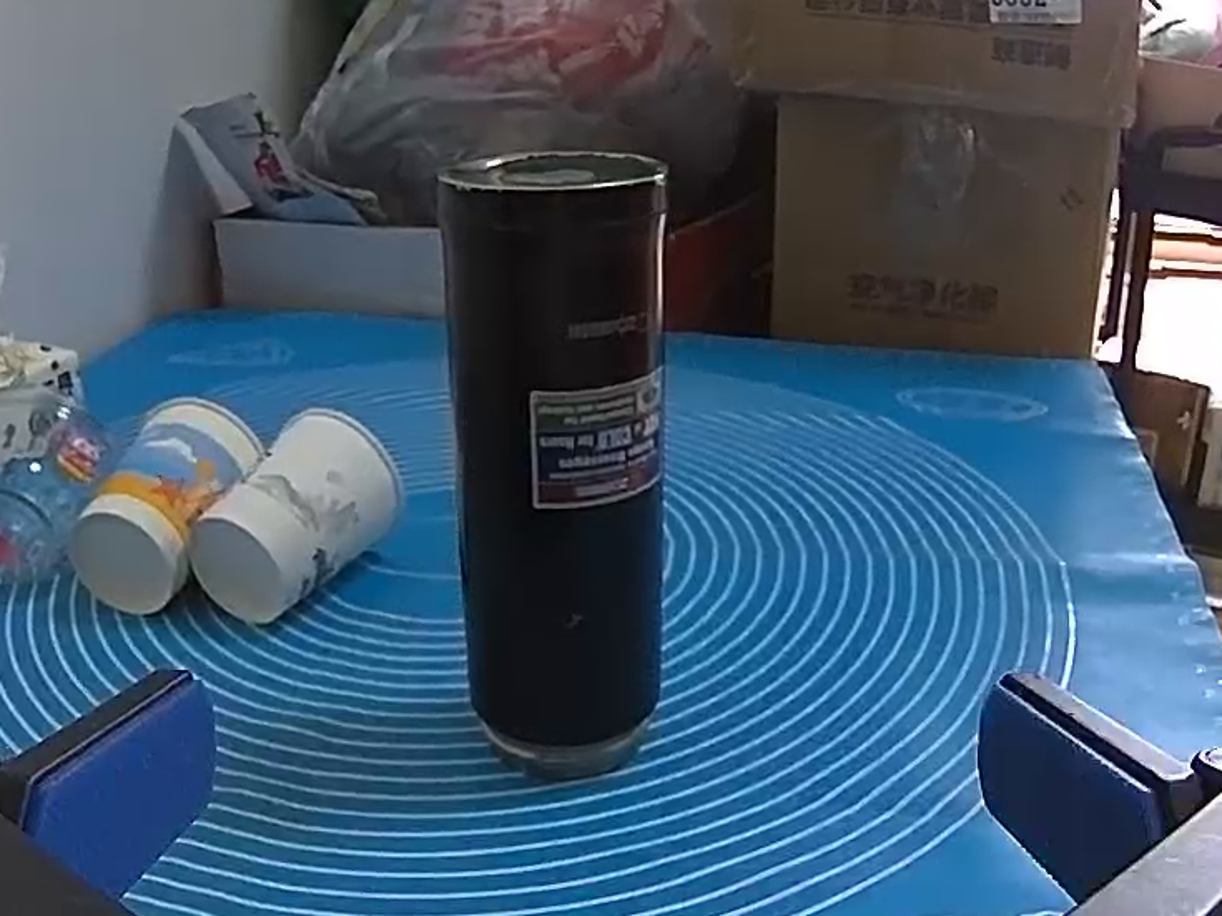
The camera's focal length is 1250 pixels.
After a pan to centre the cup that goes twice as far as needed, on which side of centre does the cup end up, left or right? right
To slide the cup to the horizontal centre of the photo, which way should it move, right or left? right
